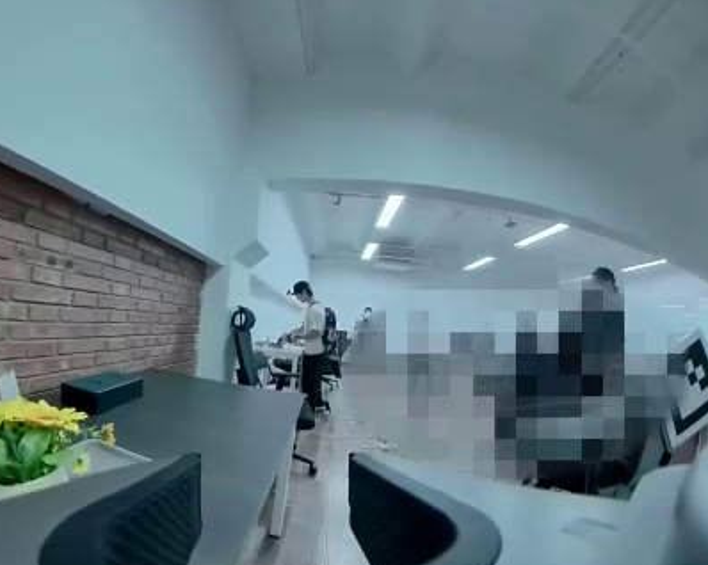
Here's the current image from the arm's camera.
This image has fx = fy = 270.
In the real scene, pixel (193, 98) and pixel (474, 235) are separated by 4585mm, point to point.
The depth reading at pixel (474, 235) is 4728mm.
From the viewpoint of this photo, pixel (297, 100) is 1960mm away.
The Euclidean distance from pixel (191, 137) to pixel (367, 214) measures 3272mm.
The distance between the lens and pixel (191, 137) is 1129mm.
